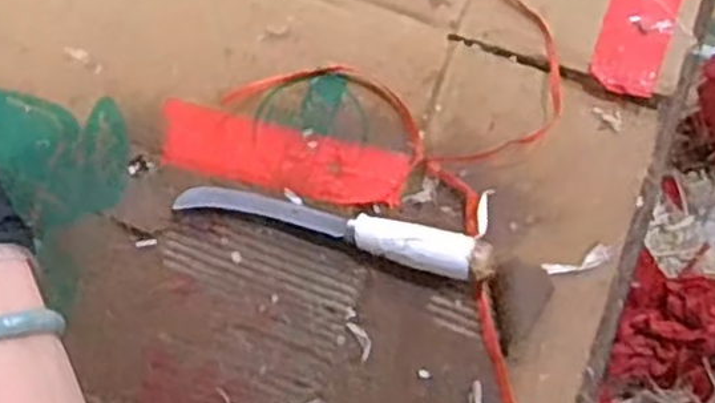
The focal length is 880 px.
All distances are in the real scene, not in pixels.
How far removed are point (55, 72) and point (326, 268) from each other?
0.23 meters

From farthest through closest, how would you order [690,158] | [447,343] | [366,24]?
1. [690,158]
2. [366,24]
3. [447,343]

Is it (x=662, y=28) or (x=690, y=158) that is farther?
(x=690, y=158)

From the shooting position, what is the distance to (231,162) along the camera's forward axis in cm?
58.6

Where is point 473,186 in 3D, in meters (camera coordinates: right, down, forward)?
(0.076, -0.009, 0.581)

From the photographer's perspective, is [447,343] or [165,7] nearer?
[447,343]

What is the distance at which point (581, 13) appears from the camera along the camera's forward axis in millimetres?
607

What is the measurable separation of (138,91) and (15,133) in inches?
3.39

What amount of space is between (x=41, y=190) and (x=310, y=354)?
0.21 meters

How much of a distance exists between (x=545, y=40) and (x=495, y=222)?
0.13m

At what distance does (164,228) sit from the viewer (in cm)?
57.5

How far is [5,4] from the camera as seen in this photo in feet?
2.00

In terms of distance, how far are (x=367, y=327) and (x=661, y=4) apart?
0.963 ft

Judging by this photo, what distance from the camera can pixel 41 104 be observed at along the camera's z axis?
59.3cm

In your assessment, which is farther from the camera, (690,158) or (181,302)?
(690,158)

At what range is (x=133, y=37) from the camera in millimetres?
607

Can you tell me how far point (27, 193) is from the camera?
22.51 inches

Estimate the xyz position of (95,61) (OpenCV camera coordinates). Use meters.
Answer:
(-0.179, -0.095, 0.601)

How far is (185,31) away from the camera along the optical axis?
60.9 cm

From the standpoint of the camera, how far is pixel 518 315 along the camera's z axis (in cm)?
55.8

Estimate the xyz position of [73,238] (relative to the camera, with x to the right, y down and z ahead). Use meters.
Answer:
(-0.184, 0.024, 0.567)

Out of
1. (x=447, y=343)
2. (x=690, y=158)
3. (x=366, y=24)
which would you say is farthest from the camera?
(x=690, y=158)

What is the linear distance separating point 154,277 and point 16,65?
0.18 meters
